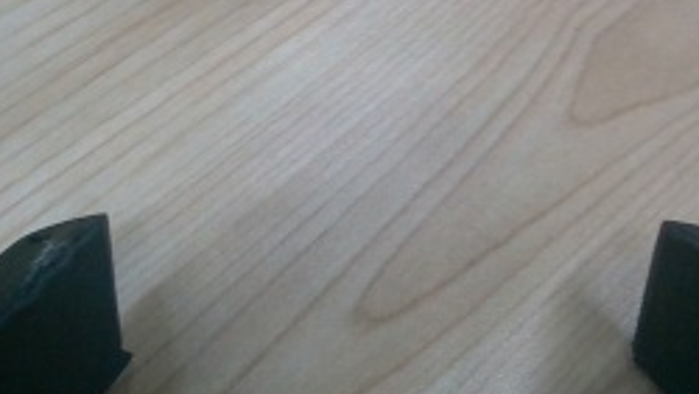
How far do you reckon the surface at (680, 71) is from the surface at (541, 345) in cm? 6.9
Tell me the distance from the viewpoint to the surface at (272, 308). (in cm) 10.0
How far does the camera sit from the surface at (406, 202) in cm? 11.1
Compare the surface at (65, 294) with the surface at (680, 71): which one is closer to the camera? surface at (65, 294)
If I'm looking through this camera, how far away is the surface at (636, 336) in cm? 9.8
